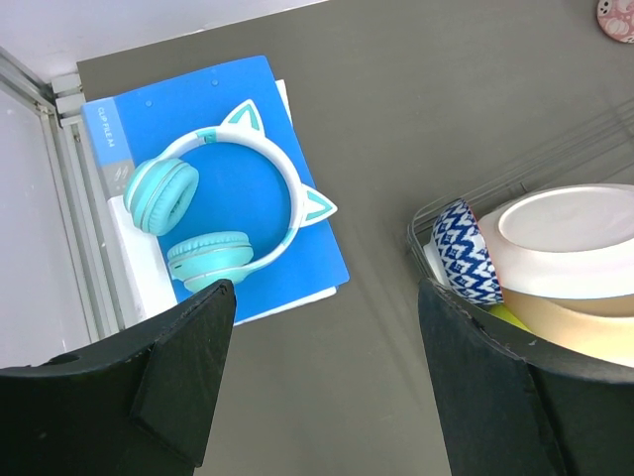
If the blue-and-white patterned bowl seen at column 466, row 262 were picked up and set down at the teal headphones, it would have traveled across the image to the left.
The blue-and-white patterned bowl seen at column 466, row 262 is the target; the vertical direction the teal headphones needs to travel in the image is down.
